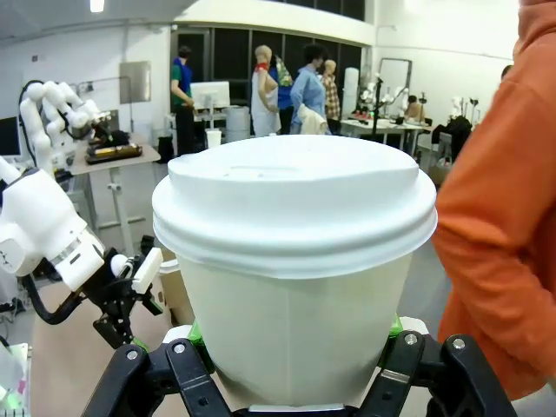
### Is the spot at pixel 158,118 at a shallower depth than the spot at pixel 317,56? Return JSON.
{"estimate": false}

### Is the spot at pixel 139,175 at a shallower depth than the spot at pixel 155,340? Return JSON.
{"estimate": false}

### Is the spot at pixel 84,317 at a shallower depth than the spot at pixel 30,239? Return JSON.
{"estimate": false}

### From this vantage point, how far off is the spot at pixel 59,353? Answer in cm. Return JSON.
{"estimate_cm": 52.3}

